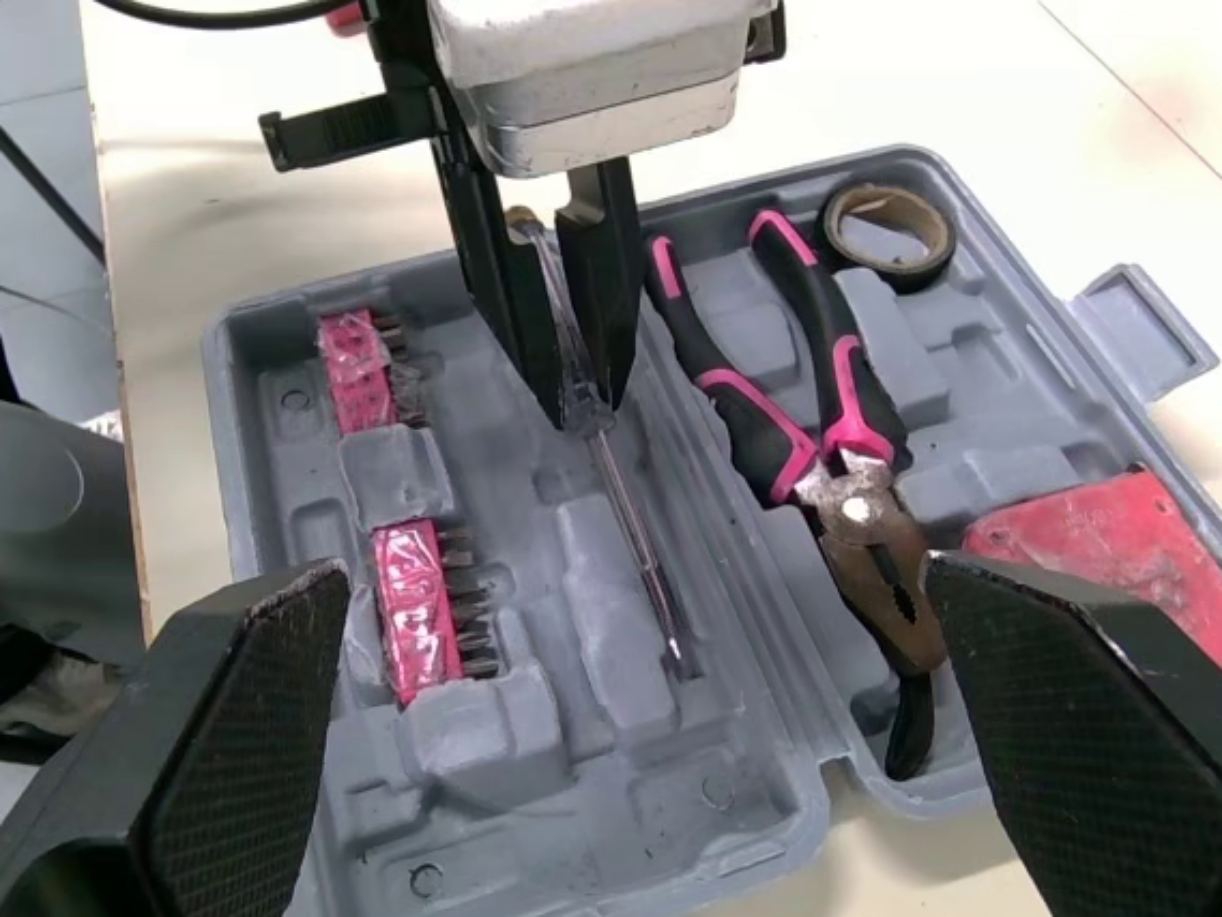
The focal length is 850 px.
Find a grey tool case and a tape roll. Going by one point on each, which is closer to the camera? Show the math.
Grey tool case: at (555, 806), depth ≈ 19.4 cm
Tape roll: at (894, 209), depth ≈ 27.4 cm
Depths: 19.4 < 27.4
Closer: grey tool case
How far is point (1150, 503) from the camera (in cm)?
21.0
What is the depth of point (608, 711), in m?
0.191
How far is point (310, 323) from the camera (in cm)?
25.2
